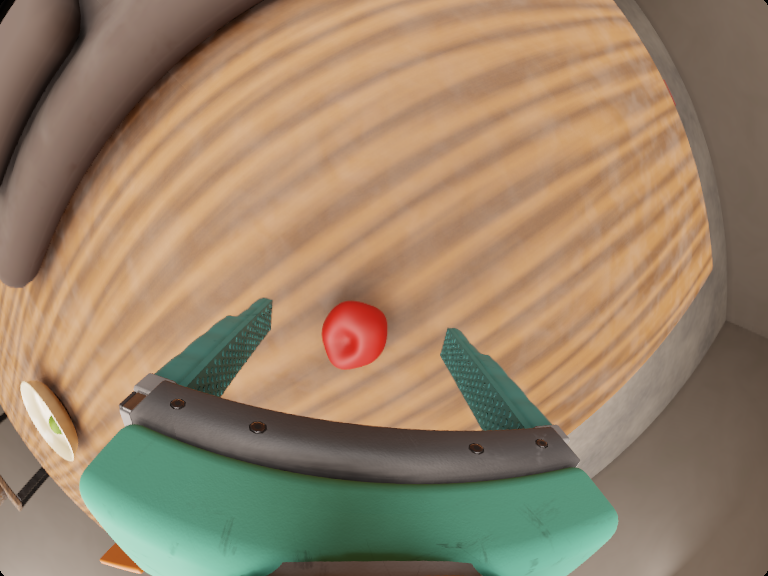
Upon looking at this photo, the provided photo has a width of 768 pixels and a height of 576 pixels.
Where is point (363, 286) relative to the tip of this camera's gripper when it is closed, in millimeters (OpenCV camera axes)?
(1, -31, 37)

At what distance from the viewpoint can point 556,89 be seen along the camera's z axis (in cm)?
20.9

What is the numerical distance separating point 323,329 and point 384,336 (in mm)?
47

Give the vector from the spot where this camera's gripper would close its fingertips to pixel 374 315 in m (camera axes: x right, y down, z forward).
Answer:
(0.011, -0.009, 0.012)

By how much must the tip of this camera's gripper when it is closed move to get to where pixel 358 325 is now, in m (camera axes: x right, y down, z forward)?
(0.000, -0.003, -0.001)

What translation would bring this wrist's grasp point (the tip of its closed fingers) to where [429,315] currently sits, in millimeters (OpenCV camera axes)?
(59, -6, 48)

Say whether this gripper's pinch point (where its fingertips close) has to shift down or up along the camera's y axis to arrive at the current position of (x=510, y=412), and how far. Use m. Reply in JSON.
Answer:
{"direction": "down", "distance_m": 0.024}

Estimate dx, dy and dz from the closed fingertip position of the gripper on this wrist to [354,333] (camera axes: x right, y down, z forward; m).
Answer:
(-0.003, 0.003, -0.001)

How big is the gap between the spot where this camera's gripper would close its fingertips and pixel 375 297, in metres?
0.05

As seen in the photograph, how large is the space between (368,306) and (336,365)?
0.05 metres

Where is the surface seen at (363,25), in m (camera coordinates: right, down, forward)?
(-0.019, -0.240, 0.185)

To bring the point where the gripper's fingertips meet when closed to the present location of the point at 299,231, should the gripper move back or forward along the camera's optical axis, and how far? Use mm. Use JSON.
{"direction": "forward", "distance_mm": 22}

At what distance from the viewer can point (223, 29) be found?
0.17m

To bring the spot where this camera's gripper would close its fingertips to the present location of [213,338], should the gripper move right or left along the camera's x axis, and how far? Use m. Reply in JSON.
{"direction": "left", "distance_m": 0.062}

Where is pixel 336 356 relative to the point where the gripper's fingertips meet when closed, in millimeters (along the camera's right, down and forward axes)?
(-18, 21, 5)

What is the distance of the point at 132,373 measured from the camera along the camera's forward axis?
0.24 meters

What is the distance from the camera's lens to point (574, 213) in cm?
24.1

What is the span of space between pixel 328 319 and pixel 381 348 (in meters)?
0.05

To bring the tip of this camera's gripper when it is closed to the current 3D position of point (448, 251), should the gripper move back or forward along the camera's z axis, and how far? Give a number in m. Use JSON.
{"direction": "forward", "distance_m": 0.035}

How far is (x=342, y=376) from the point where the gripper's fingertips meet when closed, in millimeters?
80
